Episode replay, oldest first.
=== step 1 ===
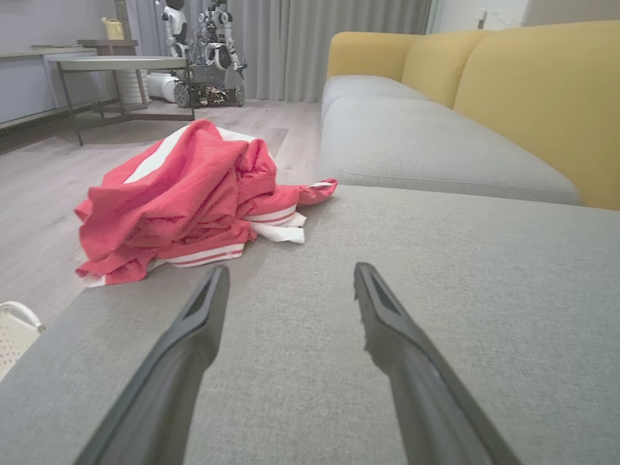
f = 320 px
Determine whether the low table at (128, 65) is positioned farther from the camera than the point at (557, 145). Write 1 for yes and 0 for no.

1

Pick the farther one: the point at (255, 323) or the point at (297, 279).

The point at (297, 279).

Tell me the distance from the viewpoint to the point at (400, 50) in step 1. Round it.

About 262 cm.

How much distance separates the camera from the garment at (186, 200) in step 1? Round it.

About 25 cm.

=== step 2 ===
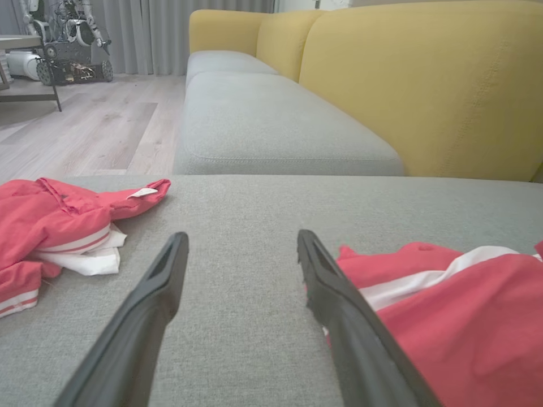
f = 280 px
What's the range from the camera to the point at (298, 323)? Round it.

About 22 cm.

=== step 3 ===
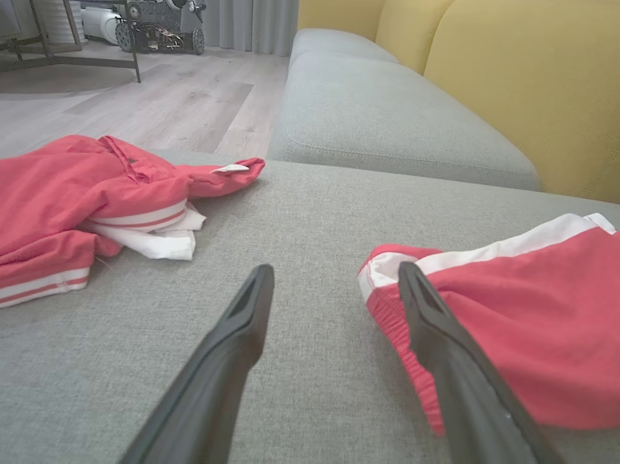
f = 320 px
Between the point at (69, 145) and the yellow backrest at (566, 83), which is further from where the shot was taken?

The yellow backrest at (566, 83).

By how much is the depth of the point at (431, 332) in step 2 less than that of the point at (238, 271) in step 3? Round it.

6 cm.

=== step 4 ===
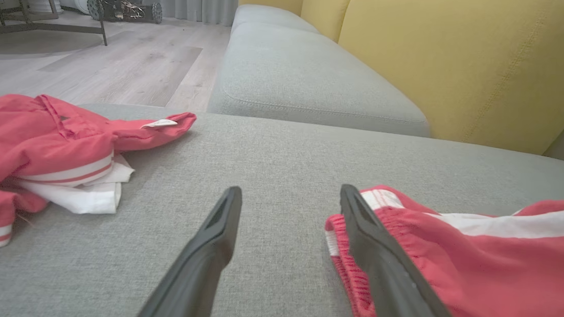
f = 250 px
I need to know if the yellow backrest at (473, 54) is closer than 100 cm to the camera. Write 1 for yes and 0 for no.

1

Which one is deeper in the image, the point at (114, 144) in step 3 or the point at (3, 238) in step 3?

The point at (114, 144) in step 3.

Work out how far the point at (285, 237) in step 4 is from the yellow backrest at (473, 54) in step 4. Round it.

About 68 cm.

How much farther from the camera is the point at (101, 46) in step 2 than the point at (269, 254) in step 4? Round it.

250 cm.

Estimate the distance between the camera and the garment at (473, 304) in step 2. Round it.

About 19 cm.

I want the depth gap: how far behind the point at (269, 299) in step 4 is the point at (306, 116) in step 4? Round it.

About 40 cm.

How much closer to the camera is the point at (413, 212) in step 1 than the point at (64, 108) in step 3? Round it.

108 cm.

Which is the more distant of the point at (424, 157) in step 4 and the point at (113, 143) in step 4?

The point at (424, 157) in step 4.

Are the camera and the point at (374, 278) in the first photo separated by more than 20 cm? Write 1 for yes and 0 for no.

0

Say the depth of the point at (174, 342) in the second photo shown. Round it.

About 20 cm.

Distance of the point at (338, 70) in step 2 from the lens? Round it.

About 114 cm.

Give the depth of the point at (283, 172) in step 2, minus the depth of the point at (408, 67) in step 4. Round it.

-18 cm.

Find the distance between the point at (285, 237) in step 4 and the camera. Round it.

About 20 cm.

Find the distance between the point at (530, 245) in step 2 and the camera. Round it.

About 35 cm.

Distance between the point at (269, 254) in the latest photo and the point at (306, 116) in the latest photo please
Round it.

About 42 cm.

